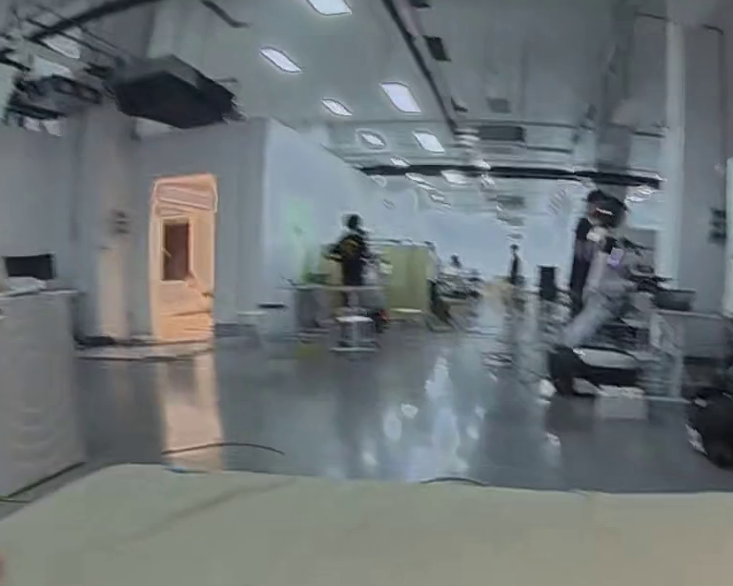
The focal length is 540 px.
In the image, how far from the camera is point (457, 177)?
7.252 m

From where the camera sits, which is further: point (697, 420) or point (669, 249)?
point (669, 249)

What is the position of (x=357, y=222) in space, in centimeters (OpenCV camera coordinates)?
(-13.2, -90.5, 705.2)

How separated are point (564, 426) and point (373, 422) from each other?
1220mm

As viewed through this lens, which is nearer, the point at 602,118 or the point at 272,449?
the point at 272,449

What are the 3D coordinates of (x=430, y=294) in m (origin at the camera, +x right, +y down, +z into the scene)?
(0.784, 0.021, 6.717)

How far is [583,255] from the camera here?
402.2cm

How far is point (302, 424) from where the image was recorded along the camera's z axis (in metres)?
3.389

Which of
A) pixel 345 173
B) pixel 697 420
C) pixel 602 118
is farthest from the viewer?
pixel 345 173

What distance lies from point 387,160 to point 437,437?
5.554 metres

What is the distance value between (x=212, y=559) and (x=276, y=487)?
0.968 ft

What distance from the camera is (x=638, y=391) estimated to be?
3232mm

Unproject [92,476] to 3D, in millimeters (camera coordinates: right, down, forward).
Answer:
(-633, 361, 1093)

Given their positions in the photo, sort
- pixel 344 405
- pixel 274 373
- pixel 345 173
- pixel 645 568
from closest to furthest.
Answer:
pixel 645 568
pixel 344 405
pixel 274 373
pixel 345 173

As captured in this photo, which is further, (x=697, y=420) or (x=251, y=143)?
(x=251, y=143)

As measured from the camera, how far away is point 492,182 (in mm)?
7045

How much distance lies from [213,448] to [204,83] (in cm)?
525.1

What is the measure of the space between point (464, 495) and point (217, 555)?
18.29 inches

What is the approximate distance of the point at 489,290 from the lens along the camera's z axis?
6.552 metres

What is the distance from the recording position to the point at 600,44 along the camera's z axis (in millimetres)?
6428

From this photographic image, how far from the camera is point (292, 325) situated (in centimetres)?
683.5

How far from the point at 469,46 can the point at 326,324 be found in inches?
164.96

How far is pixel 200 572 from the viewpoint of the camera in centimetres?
69.5
